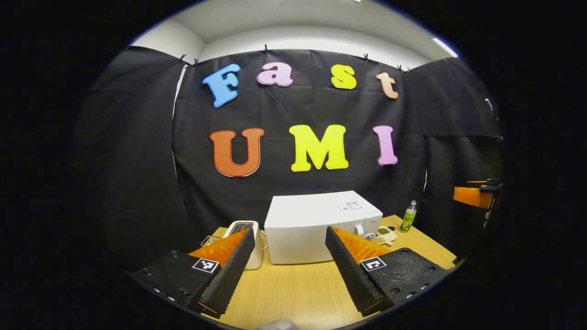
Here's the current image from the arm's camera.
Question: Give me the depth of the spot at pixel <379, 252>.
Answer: ~7.9 centimetres

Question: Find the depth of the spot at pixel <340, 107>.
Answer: ~79.9 centimetres

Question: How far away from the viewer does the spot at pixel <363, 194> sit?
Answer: ~83.8 centimetres

